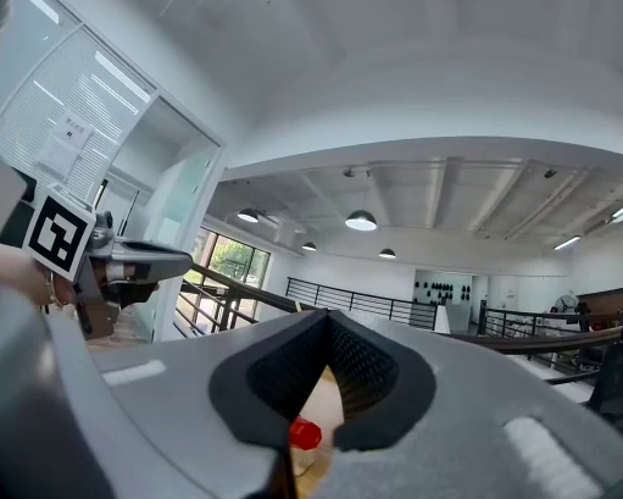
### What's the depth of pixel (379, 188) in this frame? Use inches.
167.0 in or so.

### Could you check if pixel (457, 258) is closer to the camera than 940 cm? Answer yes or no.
Yes

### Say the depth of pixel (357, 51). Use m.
The depth is 1.389 m.

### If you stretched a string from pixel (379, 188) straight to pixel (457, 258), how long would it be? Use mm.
About 4020 mm.

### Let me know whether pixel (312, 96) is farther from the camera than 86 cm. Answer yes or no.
Yes

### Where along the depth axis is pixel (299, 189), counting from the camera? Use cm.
The camera is 501.6 cm from pixel (299, 189).

